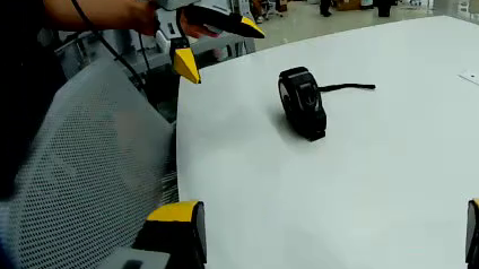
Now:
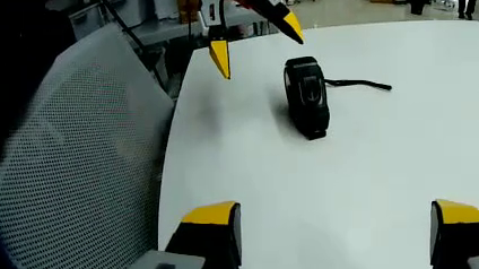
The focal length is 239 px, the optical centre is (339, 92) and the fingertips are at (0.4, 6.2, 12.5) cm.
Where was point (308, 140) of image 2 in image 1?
[310, 142]
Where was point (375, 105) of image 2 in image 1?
[365, 105]
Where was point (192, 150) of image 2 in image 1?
[197, 167]
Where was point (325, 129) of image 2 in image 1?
[324, 130]
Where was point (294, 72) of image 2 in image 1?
[290, 82]
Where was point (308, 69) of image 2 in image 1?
[303, 77]
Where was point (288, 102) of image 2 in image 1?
[285, 110]
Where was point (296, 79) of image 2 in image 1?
[293, 88]
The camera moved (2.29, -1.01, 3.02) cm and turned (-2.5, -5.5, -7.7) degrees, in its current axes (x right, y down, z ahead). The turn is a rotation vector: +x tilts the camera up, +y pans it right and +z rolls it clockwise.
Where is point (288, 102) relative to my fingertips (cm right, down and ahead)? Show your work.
Same point in image 1: (285, 110)
Lens distortion: small
Corrected for the turn = (285, 110) rotated by (2.5, 5.5, 7.7) degrees = (307, 94)
Disparity in x = 307 - 288 = 19 px
Pixels from centre = 307 - 339 = -32 px
Depth = (focal length * move right - pixels from centre * move ahead) / disparity = (239 * 2.29 - (-32) * 3.02) / 19 = (547.31 - (-96.64)) / 19 = 643.95 / 19 = 33.9 cm
Right of the camera = (x - centre x) * depth / focal length = (288 - 339) * 33.9 / 239 = -7.2 cm
Down from the camera = (y - centre y) * depth / focal length = (102 - 92) * 33.9 / 239 = 1.4 cm
Offset = (right, down, depth) - fingertips = (-7.2, 1.4, 33.9) - (0.4, 6.2, 12.5) = (-7.6, -4.8, 21.4) cm
Between the fingers? no
